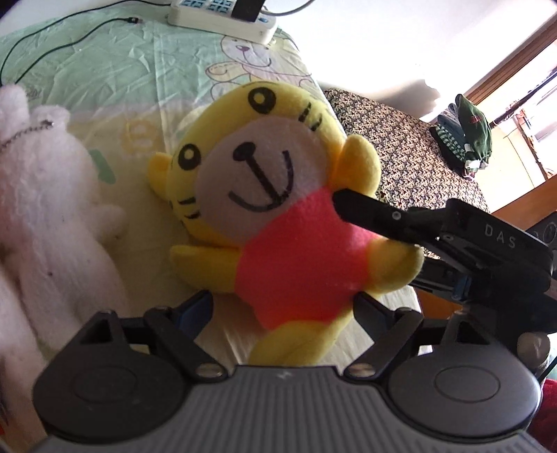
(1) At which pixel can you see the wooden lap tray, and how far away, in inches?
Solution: The camera can't see the wooden lap tray from here.
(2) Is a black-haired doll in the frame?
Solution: nope
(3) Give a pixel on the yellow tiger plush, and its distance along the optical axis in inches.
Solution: (x=279, y=195), 5.2 in
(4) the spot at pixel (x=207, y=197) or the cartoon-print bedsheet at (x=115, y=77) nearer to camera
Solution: That's the spot at pixel (x=207, y=197).
